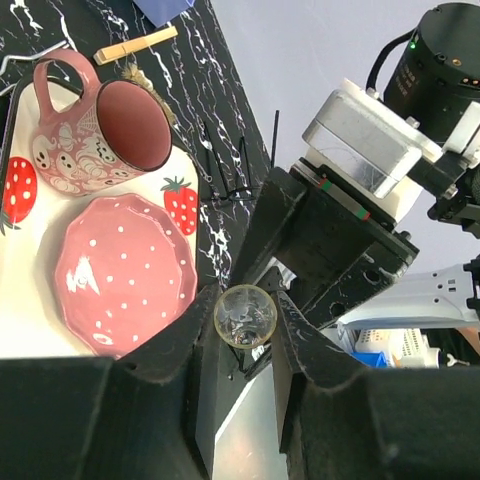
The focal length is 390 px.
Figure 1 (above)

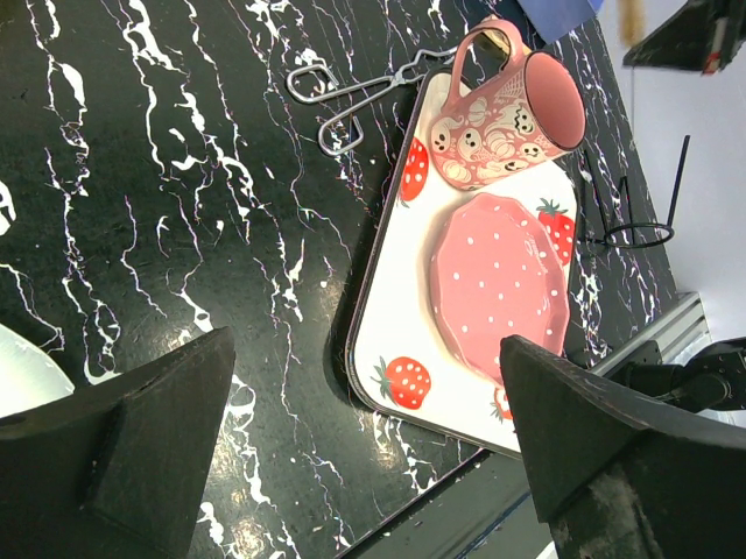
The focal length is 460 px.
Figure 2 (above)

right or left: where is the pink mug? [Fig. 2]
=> right
